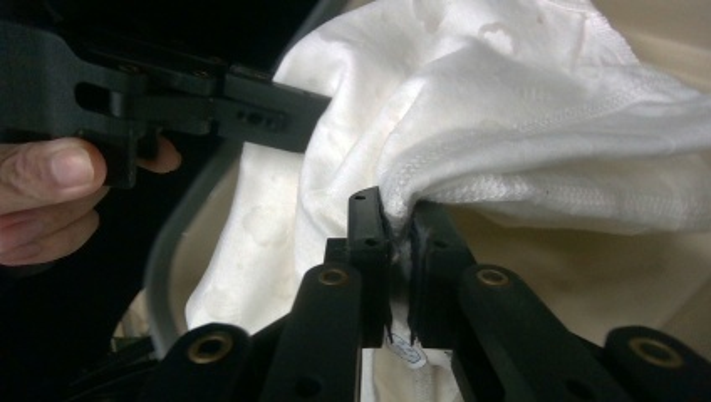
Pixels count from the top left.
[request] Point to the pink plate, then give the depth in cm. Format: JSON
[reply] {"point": null, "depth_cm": null}
[request] Please give distance of the point at (x=480, y=186) from the point at (x=210, y=242). (in cm) Format: JSON
[reply] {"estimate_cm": 16.2}
